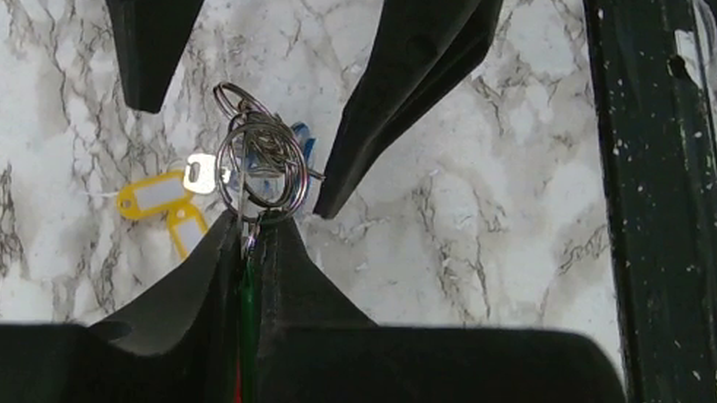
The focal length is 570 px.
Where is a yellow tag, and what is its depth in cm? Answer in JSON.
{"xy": [152, 196], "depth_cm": 35.2}
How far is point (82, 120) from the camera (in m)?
0.372
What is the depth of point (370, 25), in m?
0.378
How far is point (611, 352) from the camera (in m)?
0.329
